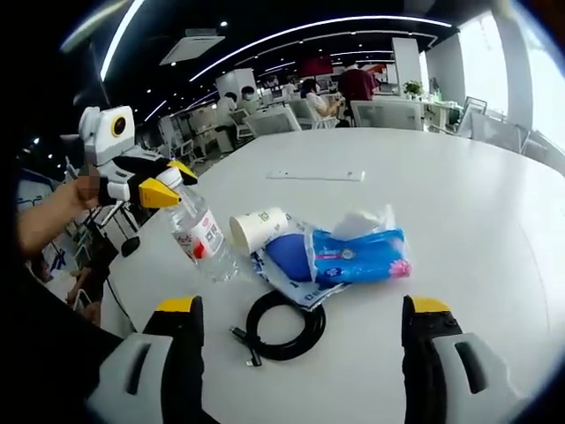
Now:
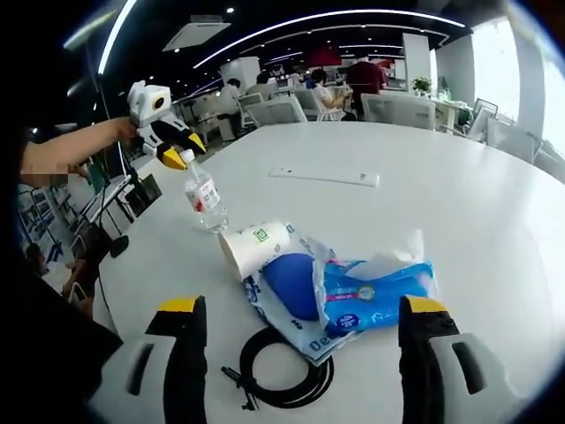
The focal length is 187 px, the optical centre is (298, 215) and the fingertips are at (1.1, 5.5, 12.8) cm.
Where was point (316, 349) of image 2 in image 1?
[309, 299]
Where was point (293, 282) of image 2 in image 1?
[290, 254]
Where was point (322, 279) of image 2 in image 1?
[311, 242]
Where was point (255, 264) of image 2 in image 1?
[259, 241]
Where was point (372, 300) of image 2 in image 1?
[353, 259]
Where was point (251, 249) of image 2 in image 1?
[256, 226]
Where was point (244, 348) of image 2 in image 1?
[251, 311]
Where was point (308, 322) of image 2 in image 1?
[303, 283]
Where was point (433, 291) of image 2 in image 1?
[407, 254]
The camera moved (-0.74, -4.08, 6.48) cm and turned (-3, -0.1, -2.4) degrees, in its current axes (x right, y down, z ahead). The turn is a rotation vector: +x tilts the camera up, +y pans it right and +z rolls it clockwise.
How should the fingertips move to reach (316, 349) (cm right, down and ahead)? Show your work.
Same point in image 1: (309, 299)
Lens distortion: too large to triangulate
Estimated depth: about 14.8 cm
Right of the camera: about 1.8 cm
Down from the camera: about 13.1 cm
From the fingertips = (right, down, depth) - fingertips = (1.8, 13.1, 14.8) - (1.1, 5.5, 12.8) = (0.7, 7.6, 2.0) cm
Is that point where the fingertips would close? no
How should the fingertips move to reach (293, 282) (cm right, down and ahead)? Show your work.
Same point in image 1: (290, 254)
Lens distortion: too large to triangulate
Estimated depth: about 23.1 cm
Right of the camera: about -0.6 cm
Down from the camera: about 8.6 cm
From the fingertips = (right, down, depth) - fingertips = (-0.6, 8.6, 23.1) - (1.1, 5.5, 12.8) = (-1.7, 3.1, 10.3) cm
Is that point where the fingertips would close? no
